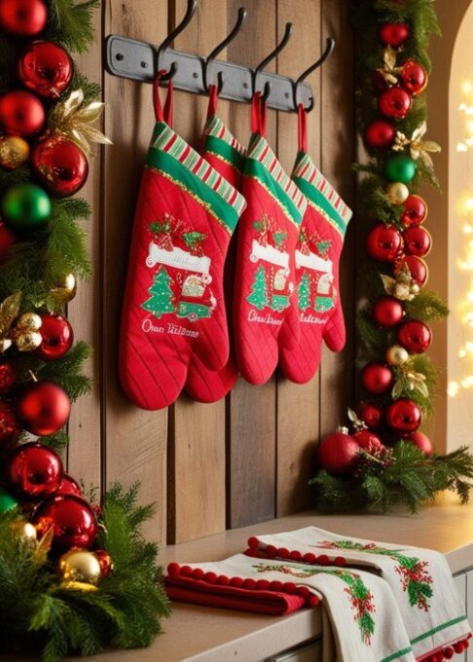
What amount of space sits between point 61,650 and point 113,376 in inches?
25.2

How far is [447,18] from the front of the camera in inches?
98.1

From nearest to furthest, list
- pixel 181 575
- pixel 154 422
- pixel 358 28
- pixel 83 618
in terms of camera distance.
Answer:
1. pixel 83 618
2. pixel 181 575
3. pixel 154 422
4. pixel 358 28

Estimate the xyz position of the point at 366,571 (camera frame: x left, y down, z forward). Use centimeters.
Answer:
(-20, 37, 163)

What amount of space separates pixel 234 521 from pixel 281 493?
0.56 ft

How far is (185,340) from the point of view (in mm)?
1855

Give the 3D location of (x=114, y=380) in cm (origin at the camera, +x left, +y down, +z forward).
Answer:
(21, 8, 179)

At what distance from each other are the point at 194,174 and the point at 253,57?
0.40 metres

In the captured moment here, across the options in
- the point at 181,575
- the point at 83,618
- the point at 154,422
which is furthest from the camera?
the point at 154,422

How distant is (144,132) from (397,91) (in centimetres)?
74

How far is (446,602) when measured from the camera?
1732mm

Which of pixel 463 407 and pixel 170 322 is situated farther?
pixel 463 407

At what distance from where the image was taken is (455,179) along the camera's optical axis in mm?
2531

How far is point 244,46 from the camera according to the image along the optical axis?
2.09 metres

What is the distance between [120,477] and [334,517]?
55 centimetres

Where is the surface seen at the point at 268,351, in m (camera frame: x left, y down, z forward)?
(-0.06, 0.04, 2.04)

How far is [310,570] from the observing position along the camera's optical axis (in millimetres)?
1616

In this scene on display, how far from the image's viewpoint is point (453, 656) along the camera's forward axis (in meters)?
1.82

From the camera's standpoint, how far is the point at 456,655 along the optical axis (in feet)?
6.17

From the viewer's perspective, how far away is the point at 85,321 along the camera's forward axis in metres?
1.74

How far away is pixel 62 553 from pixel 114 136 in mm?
744

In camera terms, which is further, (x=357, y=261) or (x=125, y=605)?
(x=357, y=261)

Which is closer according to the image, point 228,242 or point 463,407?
point 228,242
